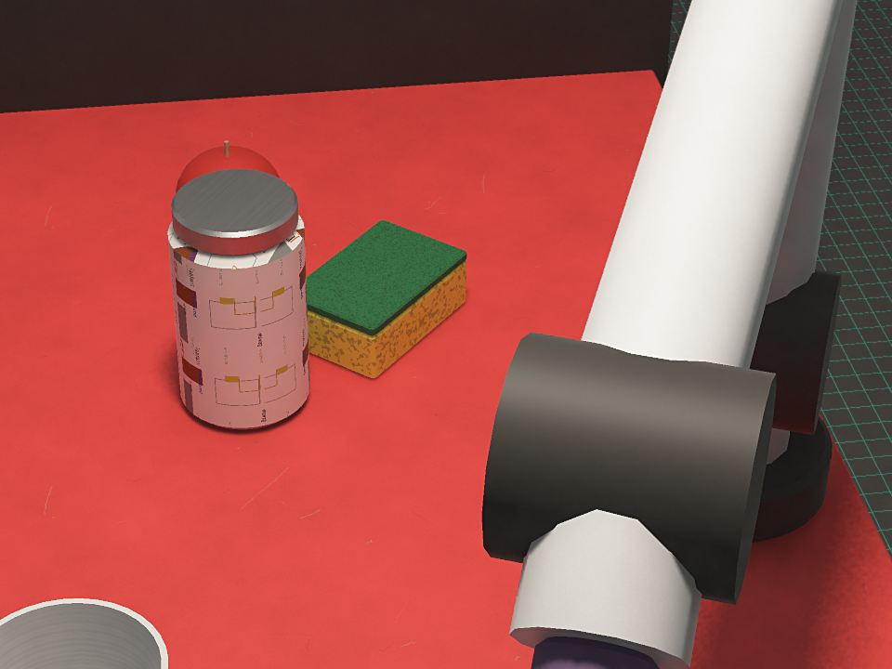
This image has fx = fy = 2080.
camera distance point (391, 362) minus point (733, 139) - 396 mm
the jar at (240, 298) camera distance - 1126 mm
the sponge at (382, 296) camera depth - 1228 mm
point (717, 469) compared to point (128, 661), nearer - point (717, 469)
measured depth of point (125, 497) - 1137 mm
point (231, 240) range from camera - 1107 mm
